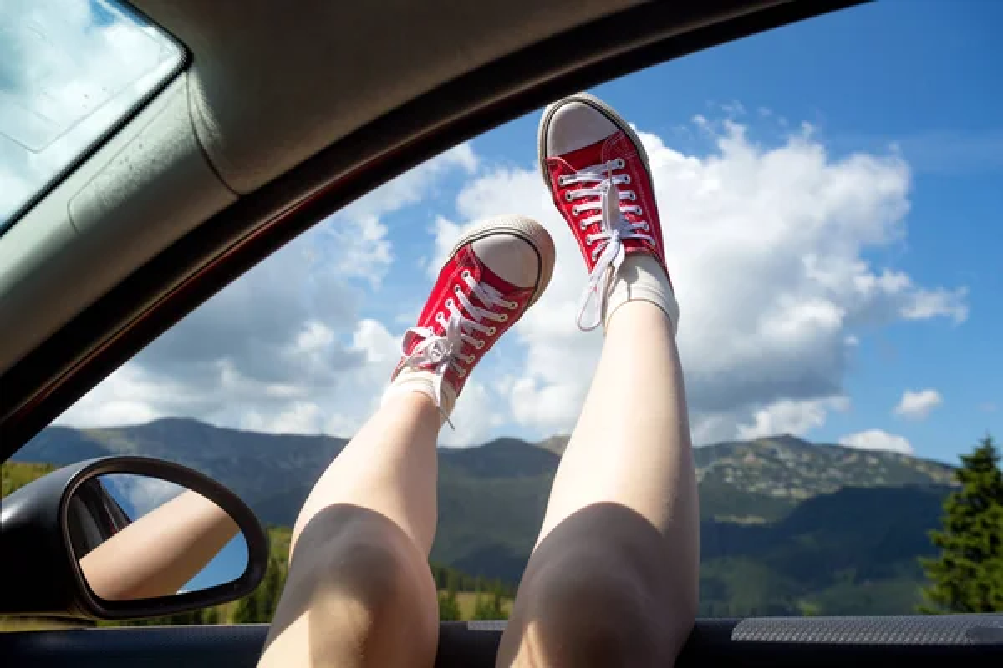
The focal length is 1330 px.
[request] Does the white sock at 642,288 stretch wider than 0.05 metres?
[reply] yes
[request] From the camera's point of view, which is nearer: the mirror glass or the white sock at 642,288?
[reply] Looks like the mirror glass.
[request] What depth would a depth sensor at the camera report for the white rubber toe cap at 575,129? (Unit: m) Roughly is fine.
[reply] 1.3 metres.
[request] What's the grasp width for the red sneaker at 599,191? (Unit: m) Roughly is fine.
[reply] 0.1 metres wide.
